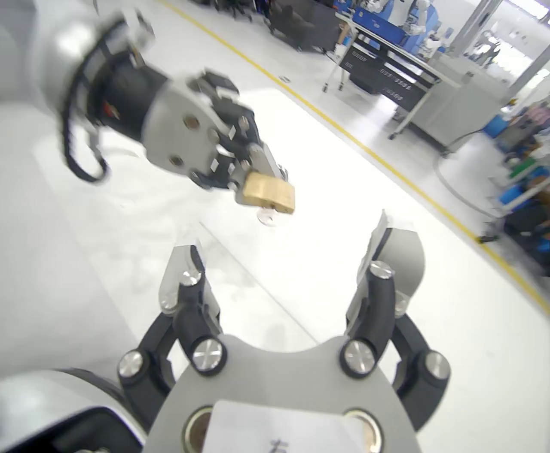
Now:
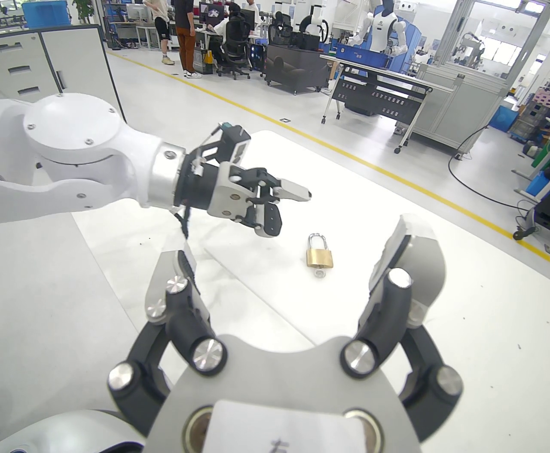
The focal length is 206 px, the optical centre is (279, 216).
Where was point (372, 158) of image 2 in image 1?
[365, 139]
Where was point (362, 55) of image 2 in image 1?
[380, 25]
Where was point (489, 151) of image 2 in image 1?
[474, 154]
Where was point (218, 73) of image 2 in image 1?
[215, 6]
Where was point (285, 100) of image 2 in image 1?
[288, 56]
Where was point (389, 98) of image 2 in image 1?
[397, 79]
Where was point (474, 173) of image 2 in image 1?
[456, 174]
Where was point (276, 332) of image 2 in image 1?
[274, 324]
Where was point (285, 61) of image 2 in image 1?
[294, 11]
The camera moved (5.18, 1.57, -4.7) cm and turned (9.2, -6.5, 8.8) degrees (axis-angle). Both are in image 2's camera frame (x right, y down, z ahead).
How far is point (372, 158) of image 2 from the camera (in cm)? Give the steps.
In image 1: (365, 139)
Lens distortion: small
Corrected for the turn = (365, 139) rotated by (-9.2, 6.5, -8.8) degrees = (378, 158)
Shift in x = 378 − 372 = 6 px, too small to triangulate
Depth ≈ 224.7 cm
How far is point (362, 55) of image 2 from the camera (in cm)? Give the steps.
In image 1: (380, 25)
Lens distortion: too large to triangulate
Depth ≈ 221.5 cm
